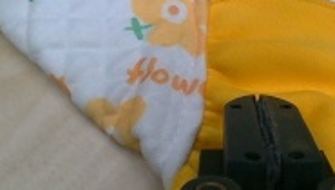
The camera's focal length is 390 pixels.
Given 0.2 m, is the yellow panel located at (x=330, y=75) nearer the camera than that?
yes

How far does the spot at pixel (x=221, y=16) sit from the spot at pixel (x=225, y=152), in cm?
roughly 5.3 cm

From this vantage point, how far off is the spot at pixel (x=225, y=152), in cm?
Approximately 7.8 cm.

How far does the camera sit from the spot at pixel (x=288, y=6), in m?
That's 0.120 m.

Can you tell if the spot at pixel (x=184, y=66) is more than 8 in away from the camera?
no

